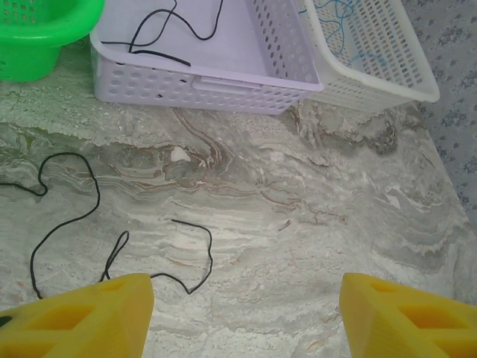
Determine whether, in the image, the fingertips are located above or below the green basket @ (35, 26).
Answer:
below
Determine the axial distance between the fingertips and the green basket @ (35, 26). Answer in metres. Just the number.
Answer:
0.140
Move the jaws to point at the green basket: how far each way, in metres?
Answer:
left: 0.136, then up: 0.080
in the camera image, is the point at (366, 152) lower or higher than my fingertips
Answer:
higher
